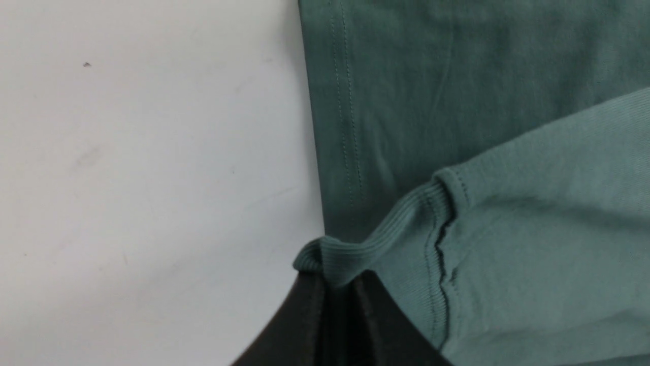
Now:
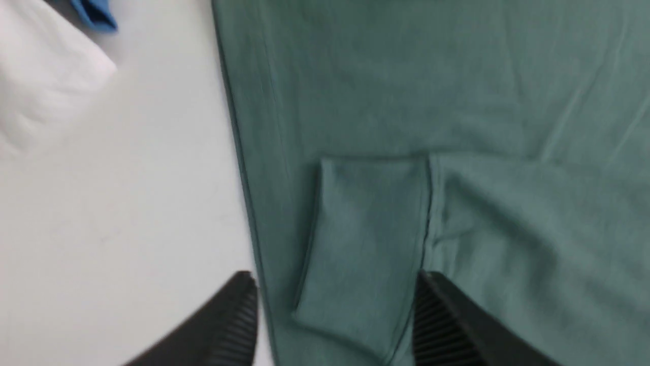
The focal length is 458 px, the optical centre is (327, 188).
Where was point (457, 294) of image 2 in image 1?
on the gripper
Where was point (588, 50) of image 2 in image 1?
out of view
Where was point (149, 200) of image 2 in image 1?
out of view
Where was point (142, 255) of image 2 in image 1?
out of view
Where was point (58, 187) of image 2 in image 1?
out of view
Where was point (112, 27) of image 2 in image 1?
out of view
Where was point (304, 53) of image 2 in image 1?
out of view
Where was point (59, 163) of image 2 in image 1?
out of view
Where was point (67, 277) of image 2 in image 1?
out of view
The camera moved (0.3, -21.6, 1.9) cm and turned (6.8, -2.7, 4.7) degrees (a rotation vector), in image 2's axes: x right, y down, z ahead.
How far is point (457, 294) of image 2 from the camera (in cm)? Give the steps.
In image 1: it moves with the camera, so can't triangulate
Estimated depth ~ 10.0 cm
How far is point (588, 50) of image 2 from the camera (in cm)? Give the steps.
In image 1: out of view, so can't triangulate
Estimated depth ~ 22.2 cm
